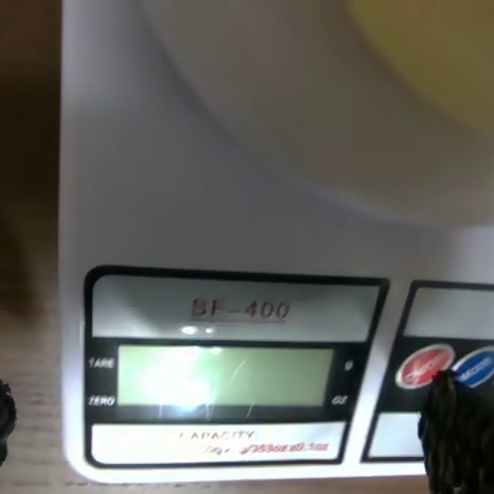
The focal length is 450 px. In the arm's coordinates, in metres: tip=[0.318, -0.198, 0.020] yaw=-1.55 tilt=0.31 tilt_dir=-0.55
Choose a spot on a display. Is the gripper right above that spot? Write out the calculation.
Display: at (217, 375)
Going straight down, the gripper lands at: (211, 381)
Gap right in the image ≈ 0.001 m
Gap up in the image ≈ 0.002 m
Image right, in the arm's axes = (cos(yaw), sin(yaw)) = (cos(-1.55), sin(-1.55)) = (0.021, -1.000)
Image up, in the arm's axes = (-sin(yaw), cos(yaw)) = (1.000, 0.021)
Move = gap right × image right + gap up × image up = 0.001 × (0.021, -1.000) + 0.002 × (1.000, 0.021) = (0.002, -0.001) m
Target = tip + move = (0.318, -0.198) + (0.002, -0.001) = (0.320, -0.199) m
Length of the move = √(0.002² + (-0.001)²) = 0.002 m
Lined up (within 0.02 m)? 0.002 < 0.02, so yes
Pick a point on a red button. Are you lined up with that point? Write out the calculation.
Red button: at (424, 368)
Going straight down, the gripper lands at: (211, 381)
Gap right in the image ≈ 0.055 m
Gap up in the image ≈ 0.000 m
Image right, in the arm's axes = (cos(yaw), sin(yaw)) = (cos(-1.55), sin(-1.55)) = (0.021, -1.000)
Image up, in the arm's axes = (-sin(yaw), cos(yaw)) = (1.000, 0.021)
Move = gap right × image right + gap up × image up = 0.055 × (0.021, -1.000) + 0.000 × (1.000, 0.021) = (0.001, -0.055) m
Target = tip + move = (0.318, -0.198) + (0.001, -0.055) = (0.319, -0.253) m
Length of the move = √(0.001² + (-0.055)²) = 0.055 m
Lined up (within 0.02 m)? 0.055 ≥ 0.02, so no
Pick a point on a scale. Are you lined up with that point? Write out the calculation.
Scale: at (233, 233)
Going straight down, the gripper lands at: (211, 381)
Gap right in the image ≈ 0.004 m
Gap up in the image ≈ 0.037 m
Image right, in the arm's axes = (cos(yaw), sin(yaw)) = (cos(-1.55), sin(-1.55)) = (0.021, -1.000)
Image up, in the arm's axes = (-sin(yaw), cos(yaw)) = (1.000, 0.021)
Move = gap right × image right + gap up × image up = 0.004 × (0.021, -1.000) + 0.037 × (1.000, 0.021) = (0.037, -0.003) m
Target = tip + move = (0.318, -0.198) + (0.037, -0.003) = (0.355, -0.201) m
Length of the move = √(0.037² + (-0.003)²) = 0.037 m
Lined up (within 0.02 m)? 0.037 ≥ 0.02, so no
